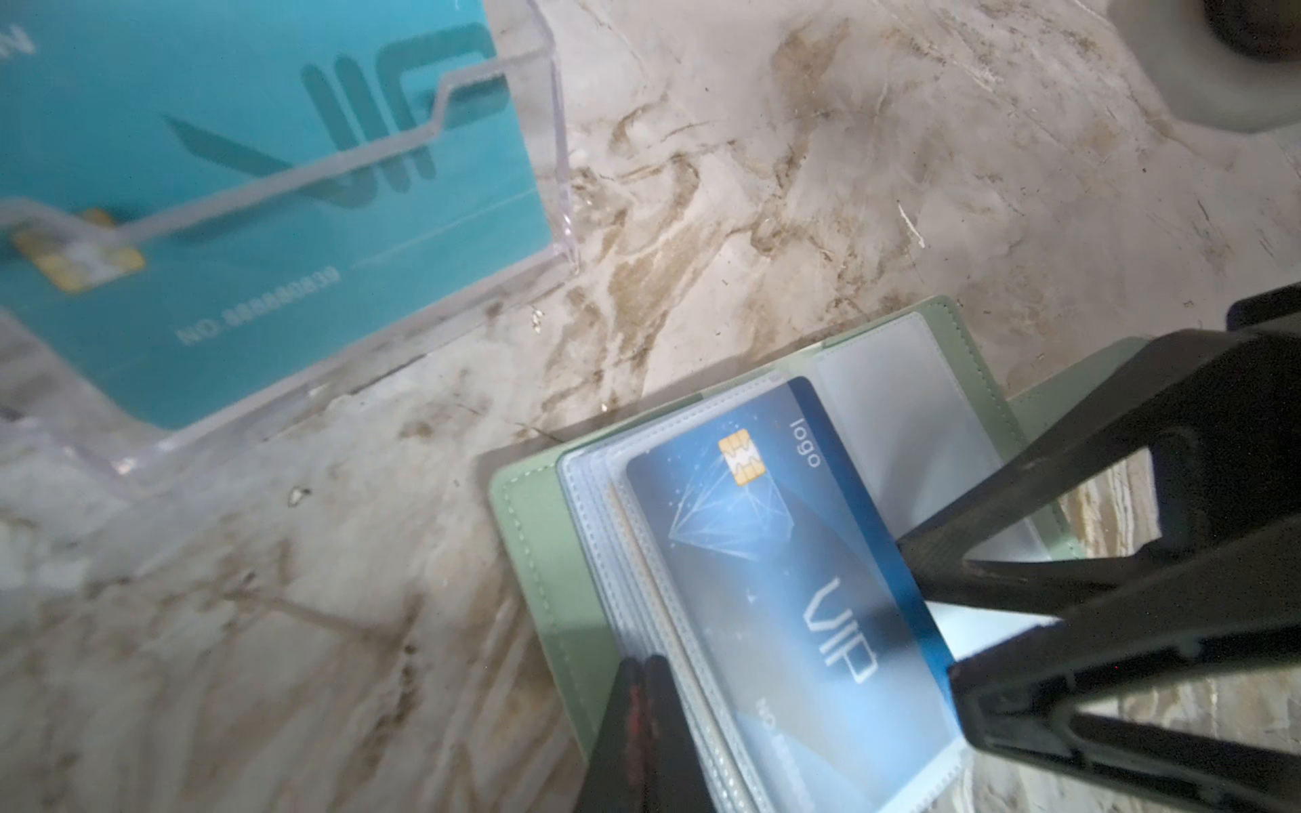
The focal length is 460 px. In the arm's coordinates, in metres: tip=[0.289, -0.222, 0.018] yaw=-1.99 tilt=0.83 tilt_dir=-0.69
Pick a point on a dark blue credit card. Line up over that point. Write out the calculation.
Dark blue credit card: pixel (774, 563)
Going straight down, the gripper lands at: (625, 684)
Error right in the image ≈ 0.031 m
Error up in the image ≈ 0.025 m
Image right, in the arm's axes = (cos(yaw), sin(yaw)) = (cos(-1.99), sin(-1.99)) = (-0.407, -0.913)
Image up, in the arm's axes = (-sin(yaw), cos(yaw)) = (0.913, -0.407)
Move = error right × image right + error up × image up = 0.031 × (-0.407, -0.913) + 0.025 × (0.913, -0.407) = (0.010, -0.038) m
Target = tip + move = (0.289, -0.222) + (0.010, -0.038) = (0.299, -0.260) m
Distance to move = √(0.010² + (-0.038)²) = 0.039 m
Lined up before the move (within 0.02 m)? 0.039 ≥ 0.02, so no
